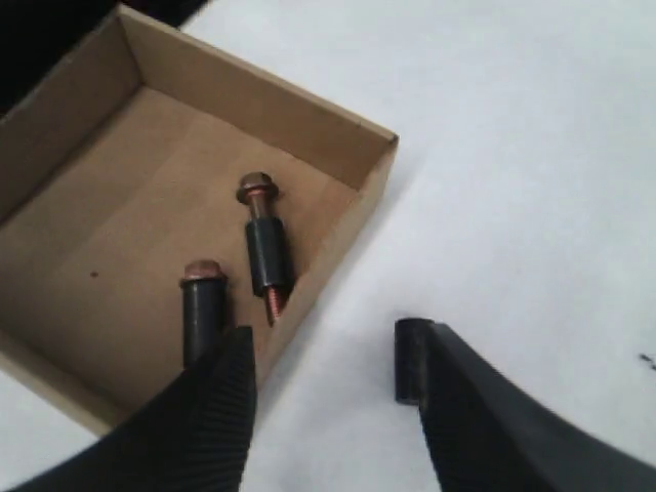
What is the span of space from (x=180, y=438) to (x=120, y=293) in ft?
0.544

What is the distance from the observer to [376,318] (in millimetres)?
227

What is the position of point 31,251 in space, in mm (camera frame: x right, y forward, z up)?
(-133, 229, -12)

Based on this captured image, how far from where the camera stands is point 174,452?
0.226 feet

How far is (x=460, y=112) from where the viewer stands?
0.928 feet

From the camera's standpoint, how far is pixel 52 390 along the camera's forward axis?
163mm

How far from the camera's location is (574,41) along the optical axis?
311mm

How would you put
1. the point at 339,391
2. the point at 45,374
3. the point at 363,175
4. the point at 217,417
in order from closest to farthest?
the point at 217,417
the point at 45,374
the point at 339,391
the point at 363,175

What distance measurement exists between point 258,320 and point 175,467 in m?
0.157

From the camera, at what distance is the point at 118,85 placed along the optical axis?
25.6 cm

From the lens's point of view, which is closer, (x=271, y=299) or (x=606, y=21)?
(x=271, y=299)

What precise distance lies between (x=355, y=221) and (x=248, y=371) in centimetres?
11.6

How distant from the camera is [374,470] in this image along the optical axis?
200 millimetres

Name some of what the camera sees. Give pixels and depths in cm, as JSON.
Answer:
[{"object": "black sleeve", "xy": [202, 309], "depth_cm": 20.9}, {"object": "cardboard box", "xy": [257, 97], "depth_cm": 23.5}]

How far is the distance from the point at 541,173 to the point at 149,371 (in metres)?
0.213

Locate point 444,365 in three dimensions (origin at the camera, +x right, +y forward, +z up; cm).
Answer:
(2.2, 9.5, -2.7)

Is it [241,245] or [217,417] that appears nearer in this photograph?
[217,417]

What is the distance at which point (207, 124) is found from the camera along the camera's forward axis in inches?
10.48
